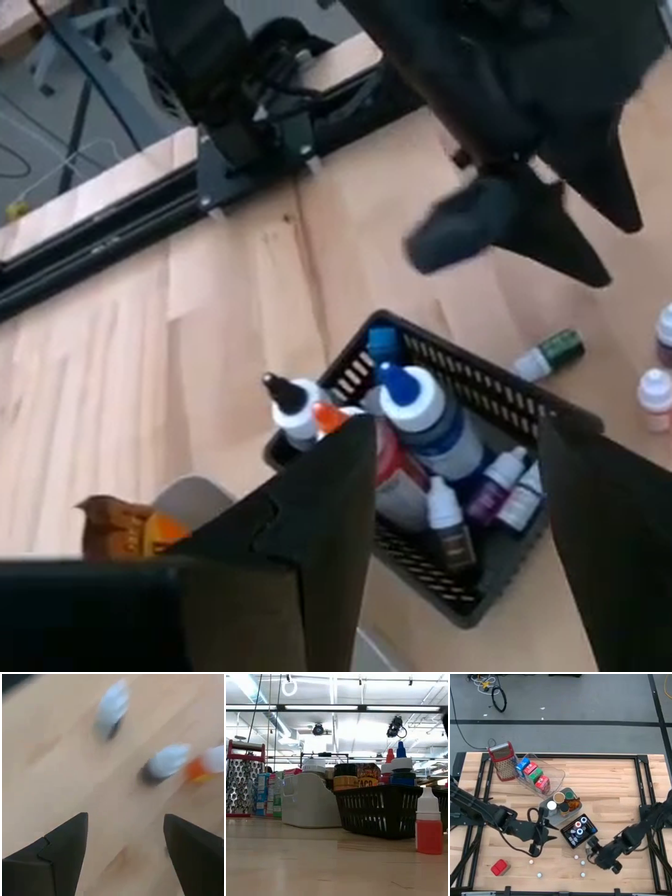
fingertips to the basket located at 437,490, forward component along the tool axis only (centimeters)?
16.6 centimetres
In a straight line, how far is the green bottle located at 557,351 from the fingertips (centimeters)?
25.4 centimetres
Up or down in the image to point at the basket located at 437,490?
down
